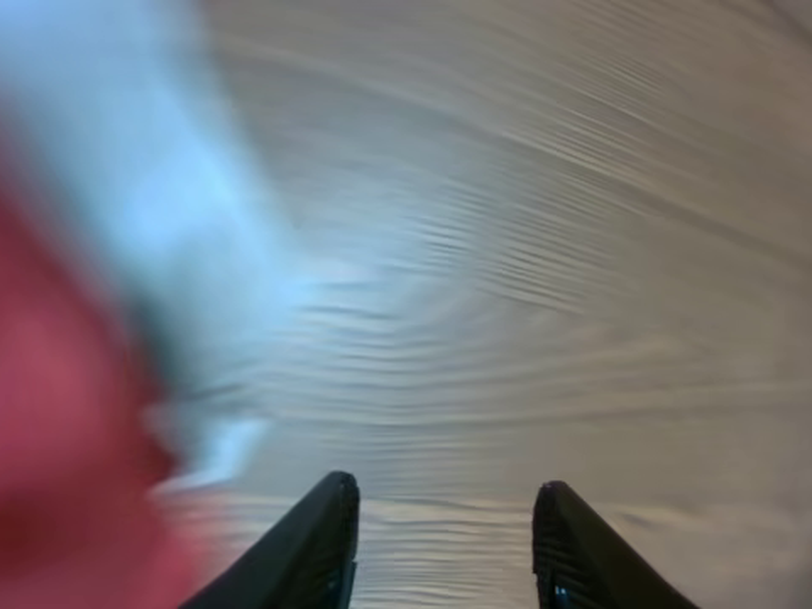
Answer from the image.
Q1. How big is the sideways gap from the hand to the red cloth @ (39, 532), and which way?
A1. To be in line with the red cloth @ (39, 532), the fingertips should slide 17.1 cm left.

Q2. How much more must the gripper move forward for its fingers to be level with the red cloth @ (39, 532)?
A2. The along-axis distance from the fingertips to the red cloth @ (39, 532) works out to 9.2 cm.

